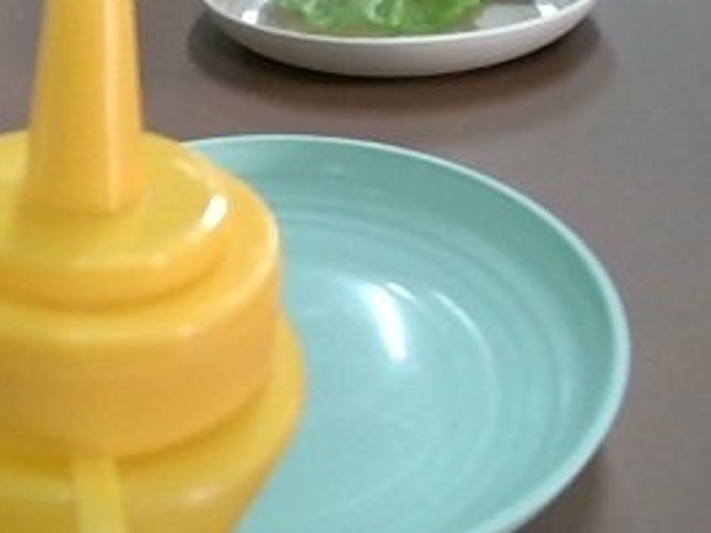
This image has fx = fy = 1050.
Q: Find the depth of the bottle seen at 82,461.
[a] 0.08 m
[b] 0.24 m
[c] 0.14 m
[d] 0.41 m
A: [a]
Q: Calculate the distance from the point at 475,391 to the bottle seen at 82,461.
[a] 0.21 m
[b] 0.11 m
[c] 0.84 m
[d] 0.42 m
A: [a]
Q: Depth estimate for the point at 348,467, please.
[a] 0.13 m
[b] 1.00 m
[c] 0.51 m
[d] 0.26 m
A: [d]
